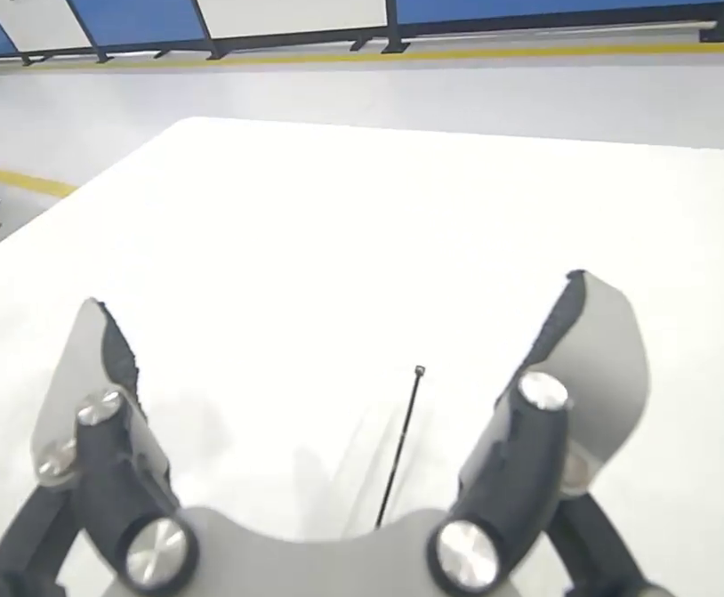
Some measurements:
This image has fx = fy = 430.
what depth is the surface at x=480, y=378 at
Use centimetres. ~25.0 centimetres
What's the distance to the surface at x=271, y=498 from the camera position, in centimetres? ~22.1 centimetres
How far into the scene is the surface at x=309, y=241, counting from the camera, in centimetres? ~34.9 centimetres
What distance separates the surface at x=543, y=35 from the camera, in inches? ~77.4 inches
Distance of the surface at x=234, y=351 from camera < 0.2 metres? no
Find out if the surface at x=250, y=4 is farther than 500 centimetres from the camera no
